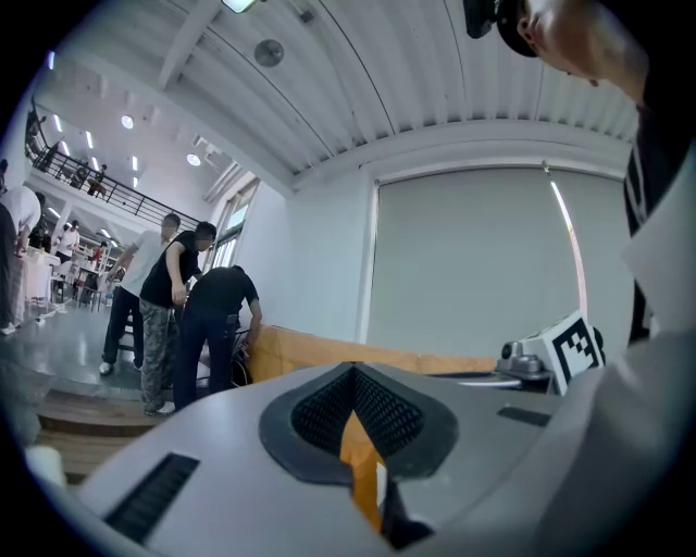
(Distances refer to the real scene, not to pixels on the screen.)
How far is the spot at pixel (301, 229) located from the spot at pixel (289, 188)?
73 cm
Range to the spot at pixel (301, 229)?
171 cm
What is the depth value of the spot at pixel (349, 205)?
148 cm
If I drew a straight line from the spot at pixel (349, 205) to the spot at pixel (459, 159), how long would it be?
112 cm
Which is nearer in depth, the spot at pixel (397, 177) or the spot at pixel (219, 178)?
The spot at pixel (397, 177)
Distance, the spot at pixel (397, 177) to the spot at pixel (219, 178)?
594 cm
